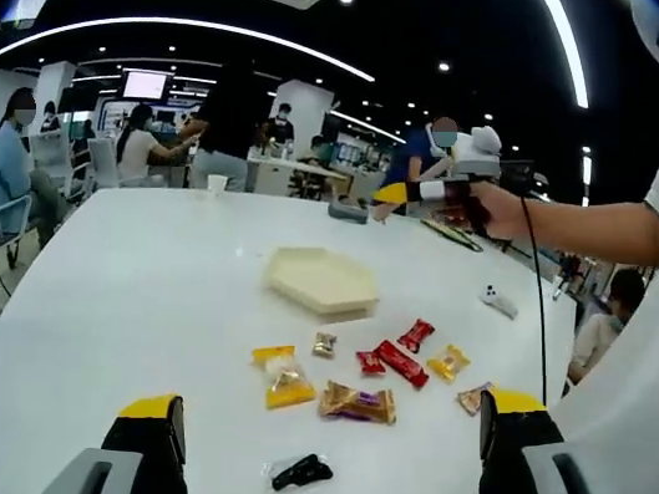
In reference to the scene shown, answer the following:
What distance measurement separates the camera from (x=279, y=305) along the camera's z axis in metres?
0.388

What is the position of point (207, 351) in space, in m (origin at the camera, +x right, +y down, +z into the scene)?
(-0.140, 0.116, 0.261)

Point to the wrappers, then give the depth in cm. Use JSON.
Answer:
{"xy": [359, 401], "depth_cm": 22.9}

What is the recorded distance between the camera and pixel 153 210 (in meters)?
0.616

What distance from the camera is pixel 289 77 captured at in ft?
16.557

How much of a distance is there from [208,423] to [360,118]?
6770 millimetres

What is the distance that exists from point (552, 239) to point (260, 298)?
0.437 meters

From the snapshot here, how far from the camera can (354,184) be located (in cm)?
502.9

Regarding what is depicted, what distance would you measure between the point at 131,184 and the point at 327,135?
293.2cm

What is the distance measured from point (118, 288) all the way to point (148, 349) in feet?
0.463

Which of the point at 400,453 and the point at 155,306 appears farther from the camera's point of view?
the point at 155,306

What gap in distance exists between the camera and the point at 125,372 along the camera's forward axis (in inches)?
7.36

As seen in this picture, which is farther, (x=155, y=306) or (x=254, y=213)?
(x=254, y=213)

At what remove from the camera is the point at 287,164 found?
2901mm

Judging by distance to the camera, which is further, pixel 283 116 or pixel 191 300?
pixel 283 116

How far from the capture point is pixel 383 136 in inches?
239.73

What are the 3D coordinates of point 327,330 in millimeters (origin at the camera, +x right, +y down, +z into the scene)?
(-4, 119, 364)

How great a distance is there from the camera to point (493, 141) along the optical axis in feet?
0.939
